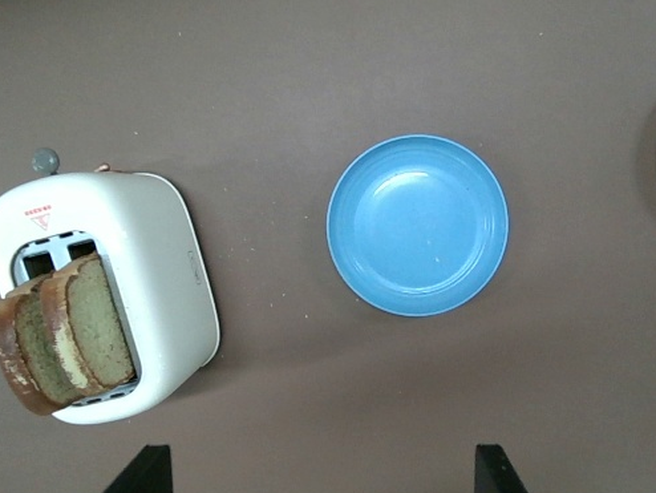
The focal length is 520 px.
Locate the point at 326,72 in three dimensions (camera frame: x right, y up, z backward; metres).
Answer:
(-0.002, 0.192, -0.575)

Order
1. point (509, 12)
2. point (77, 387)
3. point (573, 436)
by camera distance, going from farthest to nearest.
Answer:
point (573, 436) → point (509, 12) → point (77, 387)

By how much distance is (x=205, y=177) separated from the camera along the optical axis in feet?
1.964

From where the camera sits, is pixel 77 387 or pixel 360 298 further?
pixel 360 298

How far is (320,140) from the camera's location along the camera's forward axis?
58.3 cm

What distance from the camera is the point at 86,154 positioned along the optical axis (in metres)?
0.608

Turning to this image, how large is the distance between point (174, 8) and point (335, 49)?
0.183m

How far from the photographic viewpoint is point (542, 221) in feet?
1.872

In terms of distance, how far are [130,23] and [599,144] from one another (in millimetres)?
539

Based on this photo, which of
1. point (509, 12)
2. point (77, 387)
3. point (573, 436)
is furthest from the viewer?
point (573, 436)

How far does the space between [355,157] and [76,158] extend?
0.321 m

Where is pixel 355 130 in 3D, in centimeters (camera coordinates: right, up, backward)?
(3.1, 12.9, -57.9)

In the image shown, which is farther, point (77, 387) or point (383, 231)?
point (383, 231)

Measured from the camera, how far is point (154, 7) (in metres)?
0.584

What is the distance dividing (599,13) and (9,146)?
67.8 cm

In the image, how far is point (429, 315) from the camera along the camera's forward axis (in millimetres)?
592

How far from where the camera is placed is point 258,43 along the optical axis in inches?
22.78

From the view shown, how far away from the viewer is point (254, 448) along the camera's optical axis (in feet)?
2.058

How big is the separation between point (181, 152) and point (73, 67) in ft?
0.501

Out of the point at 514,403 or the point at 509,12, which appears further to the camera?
the point at 514,403

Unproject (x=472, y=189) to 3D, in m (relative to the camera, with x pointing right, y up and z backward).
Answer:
(0.160, 0.063, -0.563)

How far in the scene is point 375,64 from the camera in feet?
1.870

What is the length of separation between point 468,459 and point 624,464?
0.620ft
